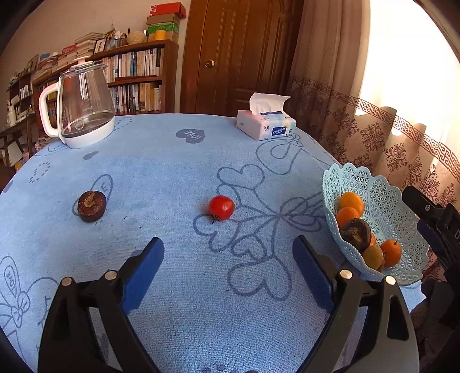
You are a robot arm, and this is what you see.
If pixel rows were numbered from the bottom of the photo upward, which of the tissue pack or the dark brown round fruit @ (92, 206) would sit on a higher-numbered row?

the tissue pack

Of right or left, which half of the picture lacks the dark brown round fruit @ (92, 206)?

right

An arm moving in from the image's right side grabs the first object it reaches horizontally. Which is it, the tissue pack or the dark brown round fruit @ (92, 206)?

the tissue pack

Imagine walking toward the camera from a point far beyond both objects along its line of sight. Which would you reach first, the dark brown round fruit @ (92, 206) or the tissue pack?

the tissue pack

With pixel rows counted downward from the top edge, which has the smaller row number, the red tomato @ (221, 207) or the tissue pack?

the tissue pack

